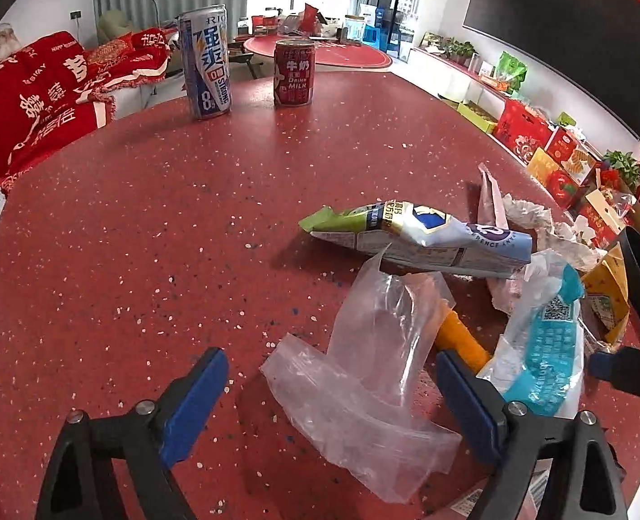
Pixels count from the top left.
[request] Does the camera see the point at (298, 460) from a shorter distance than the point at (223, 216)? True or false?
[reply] True
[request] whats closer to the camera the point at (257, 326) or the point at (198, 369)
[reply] point at (198, 369)
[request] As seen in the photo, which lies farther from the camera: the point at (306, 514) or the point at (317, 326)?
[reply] point at (317, 326)
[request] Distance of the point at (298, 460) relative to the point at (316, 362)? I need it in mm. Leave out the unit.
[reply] 52
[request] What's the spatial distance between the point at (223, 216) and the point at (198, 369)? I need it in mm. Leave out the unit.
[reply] 132
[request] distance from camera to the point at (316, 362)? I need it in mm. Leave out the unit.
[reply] 133
